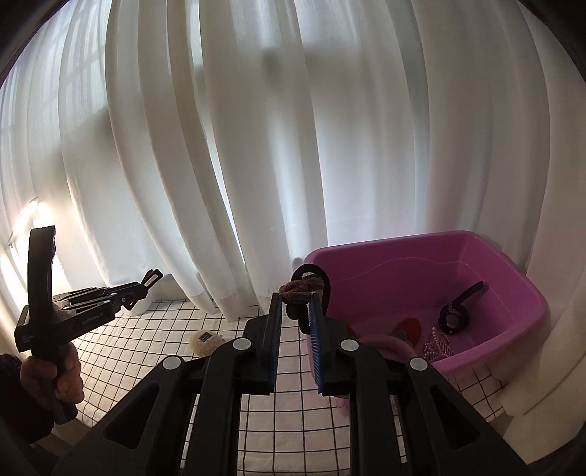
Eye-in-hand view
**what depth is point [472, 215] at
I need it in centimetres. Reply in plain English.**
About 34.5 centimetres.

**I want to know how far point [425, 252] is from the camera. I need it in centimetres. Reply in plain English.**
About 36.7 centimetres from the camera.

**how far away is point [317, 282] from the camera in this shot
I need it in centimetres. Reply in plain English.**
That's 13.1 centimetres.

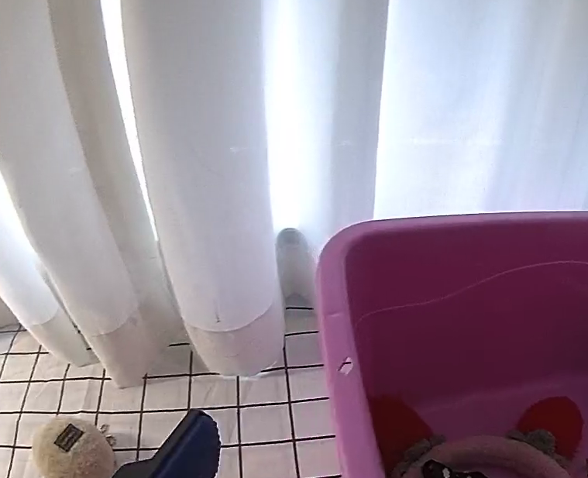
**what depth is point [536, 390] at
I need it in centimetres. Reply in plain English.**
About 37.7 centimetres.

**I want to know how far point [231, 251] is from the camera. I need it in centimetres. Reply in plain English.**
About 34.9 centimetres from the camera.

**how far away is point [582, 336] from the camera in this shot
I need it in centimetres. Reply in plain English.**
That's 35.1 centimetres.

